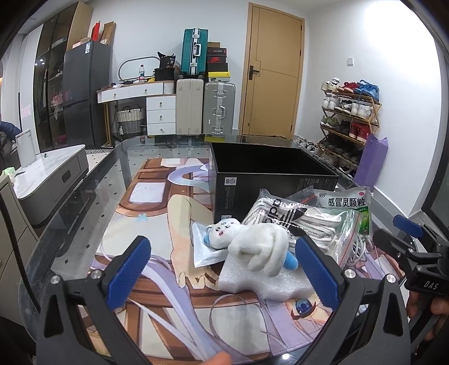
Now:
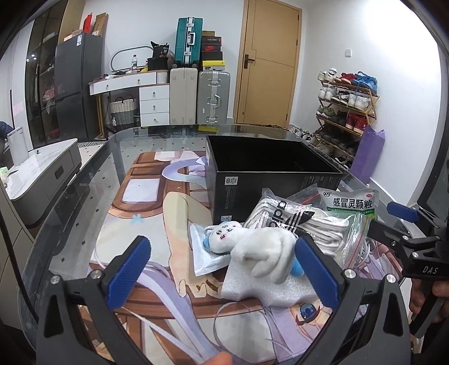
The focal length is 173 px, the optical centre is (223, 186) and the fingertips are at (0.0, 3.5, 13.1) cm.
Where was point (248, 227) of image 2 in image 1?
[245, 224]
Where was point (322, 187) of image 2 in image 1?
[318, 189]
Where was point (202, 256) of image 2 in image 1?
[201, 250]
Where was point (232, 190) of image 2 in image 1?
[231, 190]
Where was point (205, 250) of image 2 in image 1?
[205, 244]
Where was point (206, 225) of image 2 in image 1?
[207, 224]
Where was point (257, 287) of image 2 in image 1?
[252, 279]
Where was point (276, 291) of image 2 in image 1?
[270, 283]
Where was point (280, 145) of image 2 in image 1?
[280, 151]
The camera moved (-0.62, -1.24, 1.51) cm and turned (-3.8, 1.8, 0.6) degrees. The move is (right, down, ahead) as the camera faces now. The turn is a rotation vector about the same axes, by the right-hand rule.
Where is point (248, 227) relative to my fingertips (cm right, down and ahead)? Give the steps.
In image 1: (245, 224)
Lens distortion: small
Without the rotation = (245, 224) rotated by (3.8, -1.8, -0.6) degrees = (240, 212)
Shift in y = 212 − 227 = -15 px
Pixels from centre = 212 − 186 = 26 px
Depth = (focal length × move down − pixels from centre × move ahead) ÷ shift = (173 × (-1.24) − 26 × 1.51) ÷ (-15) = (-214.52 − 39.26) ÷ (-15) = -253.78 ÷ (-15) = 16.9 cm
Right of the camera = (x − centre x) × depth ÷ focal length = (248 − 223) × 16.9 ÷ 173 = 2.4 cm
Down from the camera = (y − centre y) × depth ÷ focal length = (227 − 186) × 16.9 ÷ 173 = 4.0 cm
From the fingertips = (right, down, depth) − fingertips = (2.4, 4.0, 16.9) − (0.0, 3.5, 13.1) = (2.4, 0.5, 3.8) cm
Is that point where the fingertips would close? no
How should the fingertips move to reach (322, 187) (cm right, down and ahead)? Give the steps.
In image 1: (318, 189)
Lens distortion: too large to triangulate
Depth ≈ 19.8 cm
Right of the camera ≈ 12.9 cm
Down from the camera ≈ 0.1 cm
From the fingertips = (right, down, depth) − fingertips = (12.9, 0.1, 19.8) − (0.0, 3.5, 13.1) = (12.9, -3.4, 6.7) cm
Is that point where the fingertips would close? no
